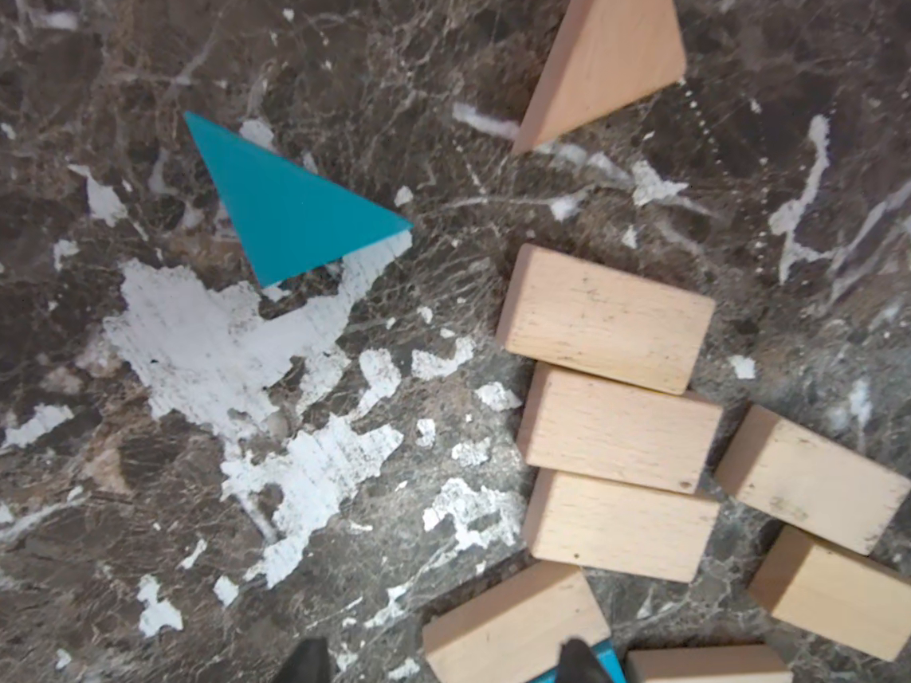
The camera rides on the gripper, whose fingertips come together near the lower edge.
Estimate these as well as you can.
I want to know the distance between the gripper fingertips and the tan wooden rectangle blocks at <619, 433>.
9.6 cm

